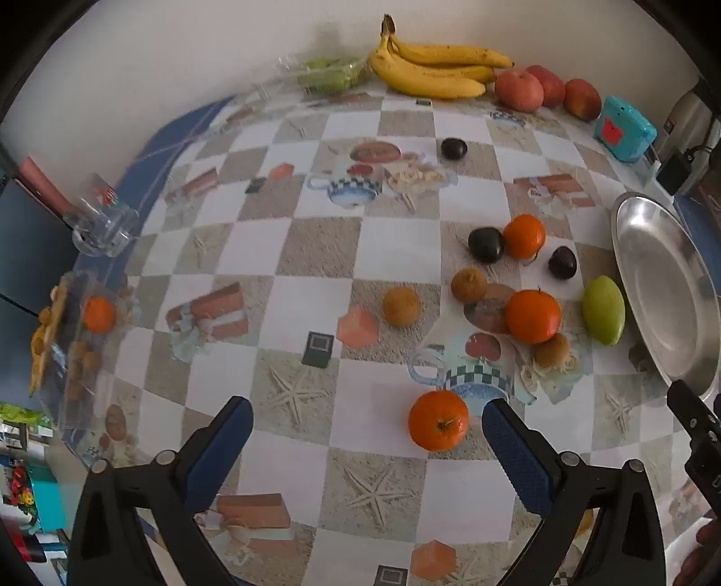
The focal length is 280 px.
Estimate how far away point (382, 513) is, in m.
0.150
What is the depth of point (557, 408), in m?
0.157
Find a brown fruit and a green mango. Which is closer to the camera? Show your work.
Brown fruit: at (469, 286), depth ≈ 17.4 cm
Green mango: at (599, 324), depth ≈ 14.7 cm
Compare the depths: 14.7 < 17.4
Closer: green mango
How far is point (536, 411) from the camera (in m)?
0.159
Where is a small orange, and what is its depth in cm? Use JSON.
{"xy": [524, 235], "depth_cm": 17.3}
